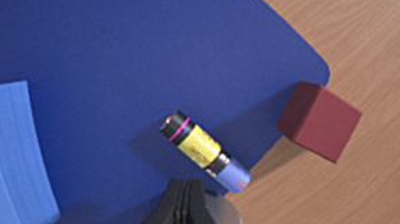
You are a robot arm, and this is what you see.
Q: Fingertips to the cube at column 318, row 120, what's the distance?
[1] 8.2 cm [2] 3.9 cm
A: 1
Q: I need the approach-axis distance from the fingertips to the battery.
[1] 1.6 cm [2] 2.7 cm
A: 2
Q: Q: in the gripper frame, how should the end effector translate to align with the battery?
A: 1.0 cm right, 1.2 cm up
